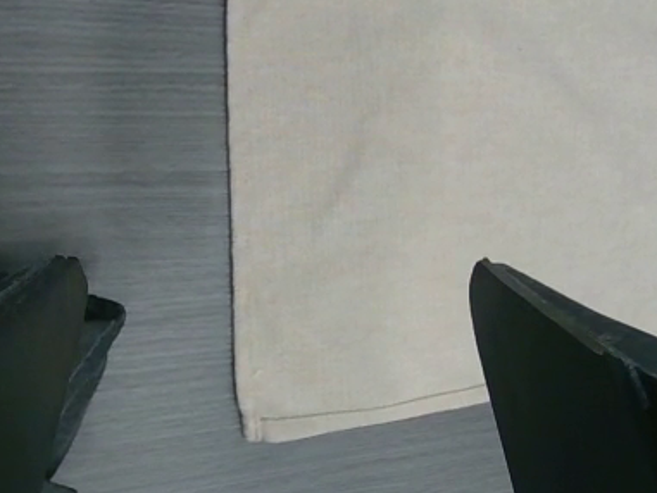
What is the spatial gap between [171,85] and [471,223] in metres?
0.180

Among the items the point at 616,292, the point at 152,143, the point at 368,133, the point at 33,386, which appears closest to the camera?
the point at 33,386

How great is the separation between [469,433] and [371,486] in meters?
0.065

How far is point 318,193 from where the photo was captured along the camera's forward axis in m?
0.342

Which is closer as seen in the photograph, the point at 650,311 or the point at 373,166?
the point at 373,166

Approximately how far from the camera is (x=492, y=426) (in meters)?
0.406

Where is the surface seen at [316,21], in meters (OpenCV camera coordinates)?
(-0.006, -0.111, 0.327)

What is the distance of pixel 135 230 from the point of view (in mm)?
309

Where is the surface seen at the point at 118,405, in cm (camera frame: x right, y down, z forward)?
(-9.9, 7.4, 31.8)

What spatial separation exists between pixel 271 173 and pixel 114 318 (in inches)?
4.47

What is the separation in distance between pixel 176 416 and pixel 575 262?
0.807 feet

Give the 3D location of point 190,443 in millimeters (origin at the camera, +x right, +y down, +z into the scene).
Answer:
(-68, 96, 335)

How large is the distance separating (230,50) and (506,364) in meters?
0.229

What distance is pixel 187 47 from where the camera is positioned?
30.5 cm

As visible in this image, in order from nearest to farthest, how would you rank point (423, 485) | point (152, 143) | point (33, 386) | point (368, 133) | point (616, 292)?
point (33, 386), point (152, 143), point (368, 133), point (423, 485), point (616, 292)

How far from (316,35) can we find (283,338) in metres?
0.153

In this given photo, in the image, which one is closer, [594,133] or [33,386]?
[33,386]

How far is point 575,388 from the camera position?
102 mm

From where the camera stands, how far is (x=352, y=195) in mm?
349

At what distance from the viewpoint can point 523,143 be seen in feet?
1.267

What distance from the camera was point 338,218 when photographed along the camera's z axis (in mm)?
348

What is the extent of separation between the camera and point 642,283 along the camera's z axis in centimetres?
43.6

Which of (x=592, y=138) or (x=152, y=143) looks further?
(x=592, y=138)
